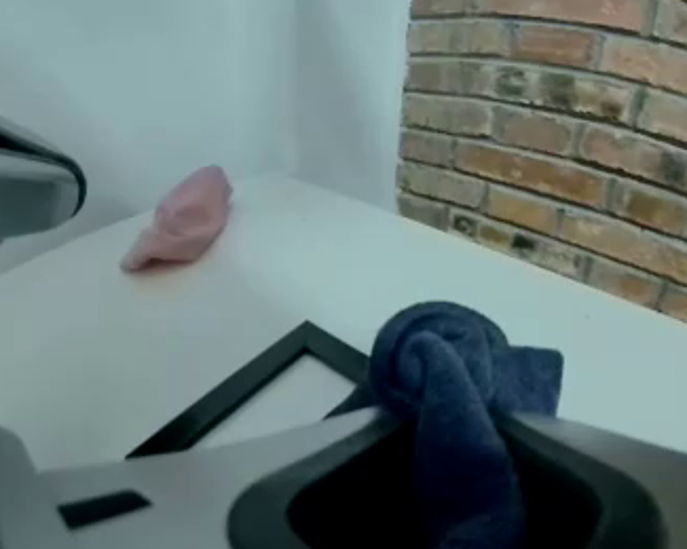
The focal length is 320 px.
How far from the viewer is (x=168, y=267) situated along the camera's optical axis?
270 mm

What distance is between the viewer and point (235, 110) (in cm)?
42.8

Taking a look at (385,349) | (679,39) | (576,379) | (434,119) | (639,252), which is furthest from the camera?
(434,119)

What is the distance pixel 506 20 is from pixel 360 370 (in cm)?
46.1

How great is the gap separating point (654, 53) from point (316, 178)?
0.481 m

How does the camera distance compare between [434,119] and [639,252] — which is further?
[434,119]

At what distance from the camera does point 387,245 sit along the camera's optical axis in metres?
0.274

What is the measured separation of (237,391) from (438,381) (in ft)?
0.329

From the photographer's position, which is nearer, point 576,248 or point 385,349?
point 385,349

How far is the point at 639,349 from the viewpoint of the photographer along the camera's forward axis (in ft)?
0.476

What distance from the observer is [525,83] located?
0.332 metres

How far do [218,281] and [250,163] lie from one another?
0.913 feet

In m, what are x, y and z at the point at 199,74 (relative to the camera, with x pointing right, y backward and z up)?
(-0.213, -0.403, 0.264)

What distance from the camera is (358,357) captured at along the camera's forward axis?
0.534 ft

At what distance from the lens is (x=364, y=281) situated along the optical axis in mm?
234

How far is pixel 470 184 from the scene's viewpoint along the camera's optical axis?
460 mm

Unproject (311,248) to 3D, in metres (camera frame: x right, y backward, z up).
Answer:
(-0.027, -0.279, 0.022)

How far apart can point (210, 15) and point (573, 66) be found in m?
0.483

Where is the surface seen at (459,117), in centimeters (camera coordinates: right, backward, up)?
(16.4, -42.4, 24.0)

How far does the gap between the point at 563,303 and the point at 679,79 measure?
0.325 meters

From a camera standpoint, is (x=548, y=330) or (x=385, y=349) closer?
(x=385, y=349)

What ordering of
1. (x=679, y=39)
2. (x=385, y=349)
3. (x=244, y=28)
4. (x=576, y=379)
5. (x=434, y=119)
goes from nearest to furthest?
(x=385, y=349) → (x=576, y=379) → (x=679, y=39) → (x=244, y=28) → (x=434, y=119)

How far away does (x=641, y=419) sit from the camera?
11.0cm
